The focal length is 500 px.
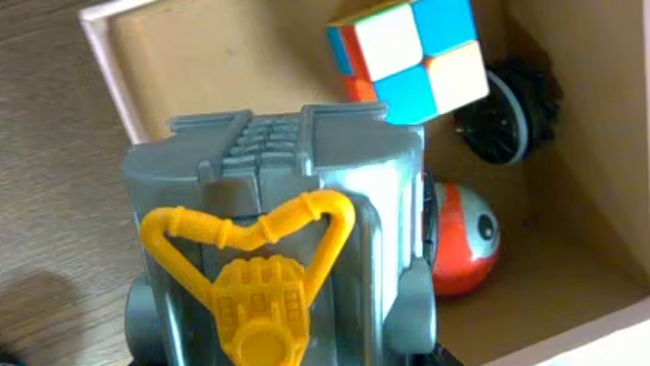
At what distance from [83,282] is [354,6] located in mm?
203

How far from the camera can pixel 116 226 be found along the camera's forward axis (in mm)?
258

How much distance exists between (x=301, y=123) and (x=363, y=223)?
25mm

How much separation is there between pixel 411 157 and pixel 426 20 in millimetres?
152

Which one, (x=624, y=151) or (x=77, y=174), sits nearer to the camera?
(x=624, y=151)

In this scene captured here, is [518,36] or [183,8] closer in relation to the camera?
[183,8]

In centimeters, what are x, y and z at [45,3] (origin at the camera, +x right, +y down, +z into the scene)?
(-12.7, -8.1, 22.0)

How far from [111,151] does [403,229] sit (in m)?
0.209

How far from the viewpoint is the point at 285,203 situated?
0.218ft

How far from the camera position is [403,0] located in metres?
0.217

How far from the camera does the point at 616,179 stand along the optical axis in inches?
8.94

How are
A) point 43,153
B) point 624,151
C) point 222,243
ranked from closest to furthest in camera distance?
point 222,243 < point 624,151 < point 43,153

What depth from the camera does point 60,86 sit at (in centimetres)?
23.2

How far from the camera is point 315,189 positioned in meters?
0.069

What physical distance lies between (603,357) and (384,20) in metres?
0.314

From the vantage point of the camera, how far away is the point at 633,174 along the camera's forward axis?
216 mm

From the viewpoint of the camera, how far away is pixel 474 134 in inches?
10.18

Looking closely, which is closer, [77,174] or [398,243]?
[398,243]

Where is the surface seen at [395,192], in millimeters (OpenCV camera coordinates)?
(10, 1, 73)

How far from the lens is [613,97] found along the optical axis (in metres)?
0.211

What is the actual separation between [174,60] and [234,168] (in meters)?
0.187

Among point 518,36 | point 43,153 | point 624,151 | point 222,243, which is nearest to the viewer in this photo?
point 222,243

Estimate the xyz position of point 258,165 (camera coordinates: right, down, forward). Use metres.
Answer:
(-0.010, -0.002, 0.071)
